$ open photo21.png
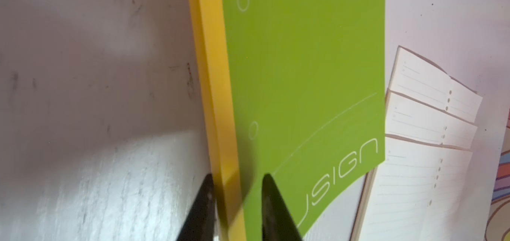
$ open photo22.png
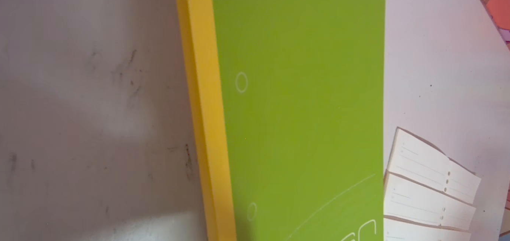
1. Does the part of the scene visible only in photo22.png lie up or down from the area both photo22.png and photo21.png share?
Up.
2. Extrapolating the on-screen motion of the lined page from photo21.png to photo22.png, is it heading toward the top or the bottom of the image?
The bottom.
